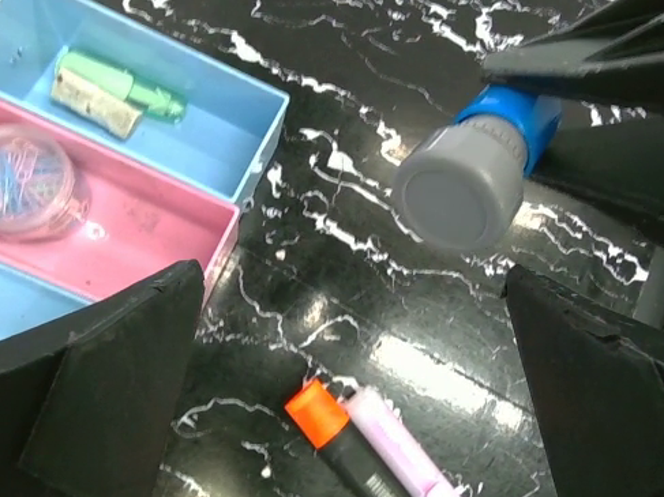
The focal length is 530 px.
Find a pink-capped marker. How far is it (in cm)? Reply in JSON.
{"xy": [397, 448], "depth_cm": 33.3}
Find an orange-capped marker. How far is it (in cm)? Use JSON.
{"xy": [315, 411], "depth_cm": 32.6}
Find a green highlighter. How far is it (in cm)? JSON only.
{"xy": [119, 82], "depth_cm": 34.7}
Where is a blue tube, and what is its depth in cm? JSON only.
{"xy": [537, 115], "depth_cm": 15.7}
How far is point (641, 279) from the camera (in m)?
0.415
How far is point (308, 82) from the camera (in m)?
0.396
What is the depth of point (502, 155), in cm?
13.1
